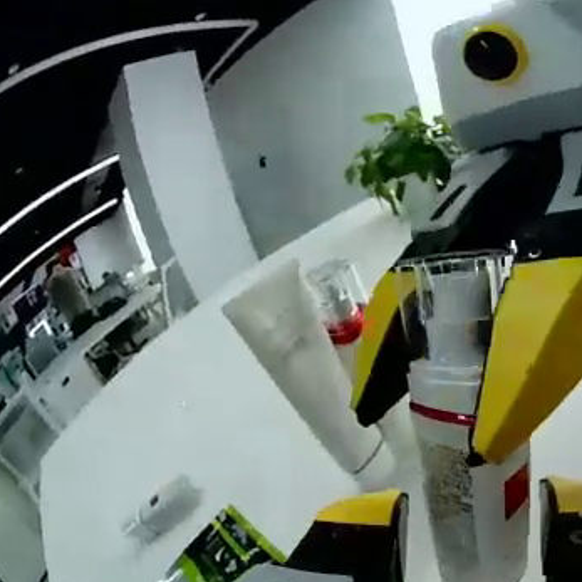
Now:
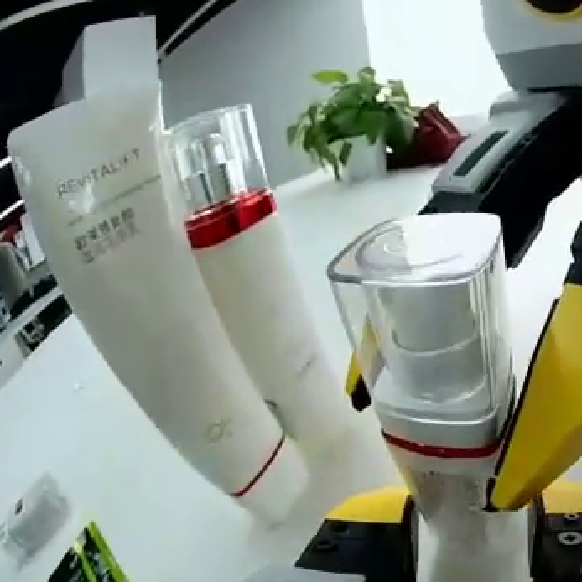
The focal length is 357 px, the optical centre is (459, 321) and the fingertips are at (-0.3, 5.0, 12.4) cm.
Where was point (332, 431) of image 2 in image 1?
[408, 435]
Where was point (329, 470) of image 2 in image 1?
[406, 460]
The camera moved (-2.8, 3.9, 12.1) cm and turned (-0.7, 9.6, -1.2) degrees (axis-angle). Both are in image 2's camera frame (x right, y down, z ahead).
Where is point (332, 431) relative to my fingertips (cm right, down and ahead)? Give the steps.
In image 1: (408, 435)
Lens distortion: too large to triangulate
Depth ~ 17.0 cm
Right of the camera ~ -6.6 cm
Down from the camera ~ 5.7 cm
From the fingertips = (right, down, depth) - fingertips = (-6.6, 5.7, 17.0) - (-0.3, 5.0, 12.4) = (-6.3, 0.7, 4.6) cm
Is that point where the fingertips would close? no
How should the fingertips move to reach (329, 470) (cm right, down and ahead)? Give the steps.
In image 1: (406, 460)
Lens distortion: too large to triangulate
Depth ~ 15.9 cm
Right of the camera ~ -6.5 cm
Down from the camera ~ 7.4 cm
From the fingertips = (right, down, depth) - fingertips = (-6.5, 7.4, 15.9) - (-0.3, 5.0, 12.4) = (-6.2, 2.4, 3.5) cm
Is that point where the fingertips would close? no
